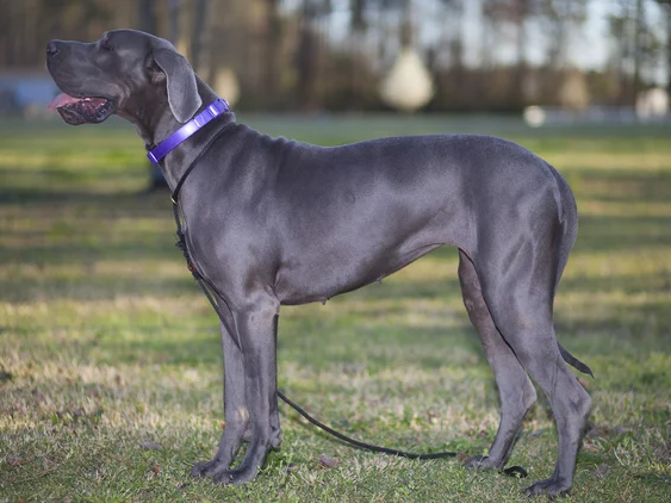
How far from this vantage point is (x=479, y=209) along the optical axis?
4596 millimetres

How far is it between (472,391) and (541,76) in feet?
250

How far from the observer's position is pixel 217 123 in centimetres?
488

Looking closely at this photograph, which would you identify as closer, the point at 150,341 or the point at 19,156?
the point at 150,341

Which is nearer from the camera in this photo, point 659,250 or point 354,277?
point 354,277

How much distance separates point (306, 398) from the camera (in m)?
6.65

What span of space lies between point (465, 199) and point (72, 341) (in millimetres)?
4540

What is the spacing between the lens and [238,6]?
7469cm

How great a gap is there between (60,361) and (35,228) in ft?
27.4

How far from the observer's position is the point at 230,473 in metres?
4.89

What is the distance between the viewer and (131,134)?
42958 mm

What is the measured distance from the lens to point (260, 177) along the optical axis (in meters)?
4.81

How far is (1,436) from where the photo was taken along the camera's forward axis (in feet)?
17.4

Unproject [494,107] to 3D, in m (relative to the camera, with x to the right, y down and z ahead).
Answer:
(13.20, -11.96, 79.55)

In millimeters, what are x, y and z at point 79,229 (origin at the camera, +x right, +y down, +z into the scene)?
(-4060, -349, 15085)

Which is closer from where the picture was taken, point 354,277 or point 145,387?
point 354,277

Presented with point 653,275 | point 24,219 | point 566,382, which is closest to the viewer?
point 566,382

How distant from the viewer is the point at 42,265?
466 inches

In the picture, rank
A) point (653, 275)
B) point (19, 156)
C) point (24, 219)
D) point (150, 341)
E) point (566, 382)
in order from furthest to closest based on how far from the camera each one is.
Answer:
point (19, 156) → point (24, 219) → point (653, 275) → point (150, 341) → point (566, 382)

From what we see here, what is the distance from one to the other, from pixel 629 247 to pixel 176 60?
34.6ft

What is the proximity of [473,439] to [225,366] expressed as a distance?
5.49 ft

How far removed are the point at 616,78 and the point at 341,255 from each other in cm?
7485

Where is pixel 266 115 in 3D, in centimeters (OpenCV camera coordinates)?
(-547, -1081, 7552)
